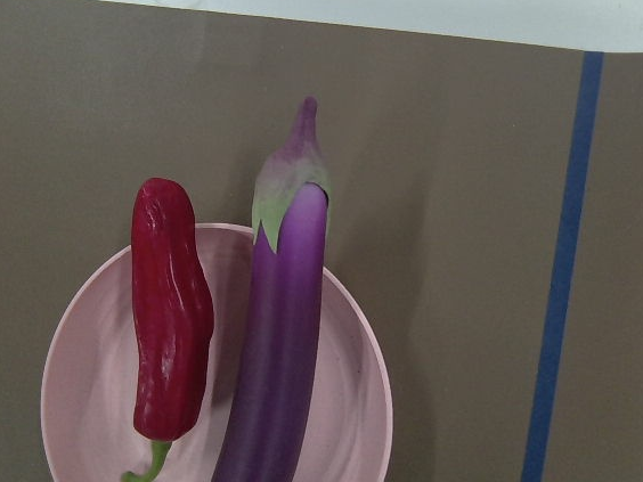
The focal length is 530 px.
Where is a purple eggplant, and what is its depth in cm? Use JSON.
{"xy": [271, 399], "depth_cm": 26.0}
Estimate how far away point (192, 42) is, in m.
0.340
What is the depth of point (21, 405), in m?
0.338
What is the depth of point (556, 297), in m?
0.285
